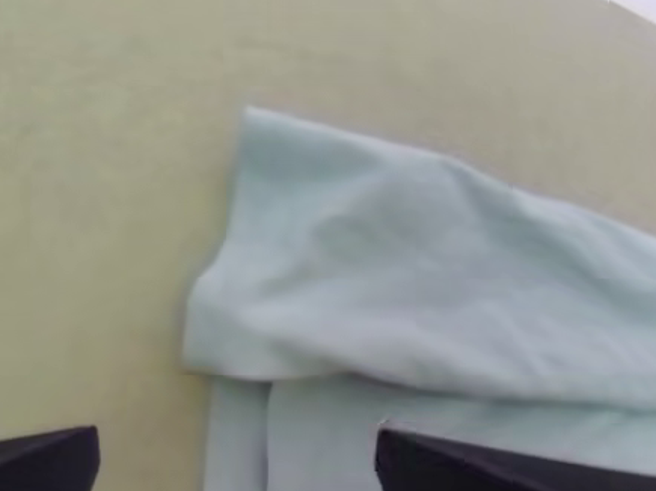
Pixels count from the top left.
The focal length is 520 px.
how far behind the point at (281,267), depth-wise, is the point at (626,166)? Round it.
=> 9 centimetres.
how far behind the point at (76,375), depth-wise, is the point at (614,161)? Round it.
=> 12 centimetres.
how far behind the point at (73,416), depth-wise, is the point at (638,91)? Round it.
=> 17 centimetres.
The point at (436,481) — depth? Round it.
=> 8 centimetres.
